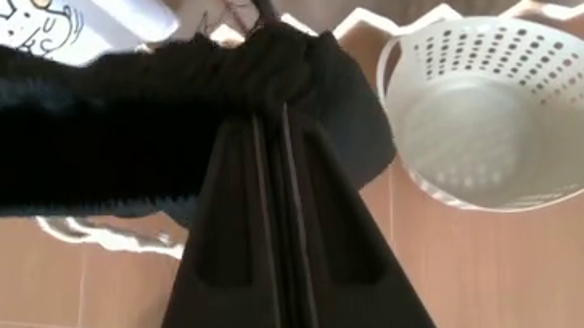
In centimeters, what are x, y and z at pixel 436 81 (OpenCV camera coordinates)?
(35.3, -20.5, 134.7)

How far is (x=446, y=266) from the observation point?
1.329m

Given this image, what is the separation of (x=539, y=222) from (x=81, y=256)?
120.1 centimetres

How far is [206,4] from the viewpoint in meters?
1.303

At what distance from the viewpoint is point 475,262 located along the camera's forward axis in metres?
1.323

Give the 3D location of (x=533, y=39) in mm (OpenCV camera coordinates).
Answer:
(493, -258, 1143)

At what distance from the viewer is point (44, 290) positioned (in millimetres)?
1478

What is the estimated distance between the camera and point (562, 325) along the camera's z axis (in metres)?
1.274

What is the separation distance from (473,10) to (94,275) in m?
1.236

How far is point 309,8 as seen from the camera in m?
1.249

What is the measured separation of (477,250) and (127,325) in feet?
3.019

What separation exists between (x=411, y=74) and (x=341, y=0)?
26.6cm

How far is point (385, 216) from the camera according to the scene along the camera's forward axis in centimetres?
136.5

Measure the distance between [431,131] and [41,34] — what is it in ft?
3.148

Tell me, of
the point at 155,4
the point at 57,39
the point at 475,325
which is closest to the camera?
the point at 57,39

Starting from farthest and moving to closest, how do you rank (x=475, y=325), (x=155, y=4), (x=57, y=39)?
(x=475, y=325), (x=155, y=4), (x=57, y=39)

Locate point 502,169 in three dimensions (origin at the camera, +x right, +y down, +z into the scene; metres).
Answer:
(0.507, 0.012, 1.352)

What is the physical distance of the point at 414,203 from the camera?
1370mm

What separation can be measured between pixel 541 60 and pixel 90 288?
1269 millimetres

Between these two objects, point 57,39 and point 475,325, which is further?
point 475,325

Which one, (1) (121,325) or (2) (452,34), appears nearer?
(2) (452,34)

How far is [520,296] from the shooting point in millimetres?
1296

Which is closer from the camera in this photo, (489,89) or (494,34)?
(494,34)
